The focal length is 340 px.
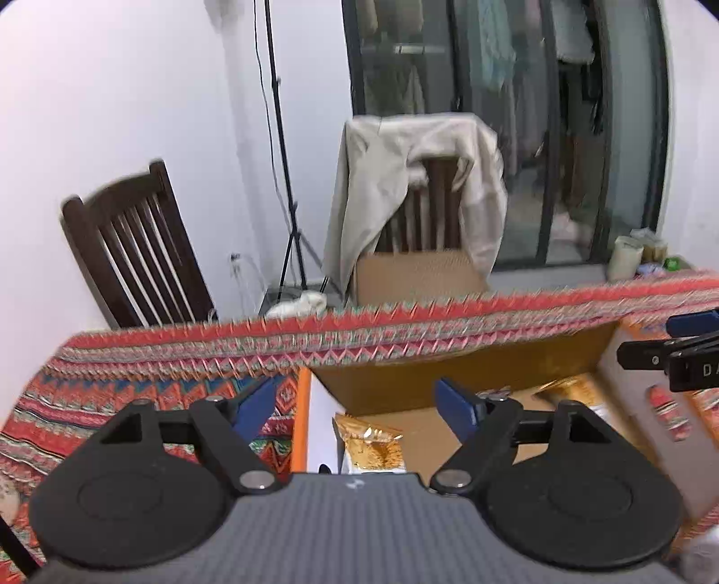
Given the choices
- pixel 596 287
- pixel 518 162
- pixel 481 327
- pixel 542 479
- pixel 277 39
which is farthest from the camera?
pixel 518 162

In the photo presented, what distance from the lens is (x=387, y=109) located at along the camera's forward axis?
1.64 metres

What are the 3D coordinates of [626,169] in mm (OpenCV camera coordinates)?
(1843, -891, 1614)

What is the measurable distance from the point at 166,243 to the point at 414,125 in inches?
31.16

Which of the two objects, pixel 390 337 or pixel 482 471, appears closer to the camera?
pixel 482 471

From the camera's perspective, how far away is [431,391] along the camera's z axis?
287 millimetres

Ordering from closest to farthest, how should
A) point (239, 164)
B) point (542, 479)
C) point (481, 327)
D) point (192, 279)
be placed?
point (542, 479) → point (481, 327) → point (192, 279) → point (239, 164)

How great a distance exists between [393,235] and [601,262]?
1.86 m

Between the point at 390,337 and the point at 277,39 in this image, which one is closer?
the point at 390,337

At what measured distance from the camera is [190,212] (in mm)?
1002

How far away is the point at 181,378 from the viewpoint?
0.35 m

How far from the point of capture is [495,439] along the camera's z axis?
0.07 metres

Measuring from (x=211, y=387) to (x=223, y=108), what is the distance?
55.28 inches

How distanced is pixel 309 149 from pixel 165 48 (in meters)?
0.85

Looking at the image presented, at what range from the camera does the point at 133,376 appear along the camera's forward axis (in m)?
0.36

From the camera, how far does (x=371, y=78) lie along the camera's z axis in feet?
5.07

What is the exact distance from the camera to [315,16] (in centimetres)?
114.5

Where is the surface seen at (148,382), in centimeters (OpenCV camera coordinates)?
(-25.6, 10.2, 34.7)

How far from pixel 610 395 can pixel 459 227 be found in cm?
86.1

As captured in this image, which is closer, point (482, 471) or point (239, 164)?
point (482, 471)

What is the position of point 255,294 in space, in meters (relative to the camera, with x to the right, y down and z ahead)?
(-0.497, -0.028, 1.598)

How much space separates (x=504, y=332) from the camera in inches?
14.98

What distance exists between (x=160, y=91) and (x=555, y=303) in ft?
3.70
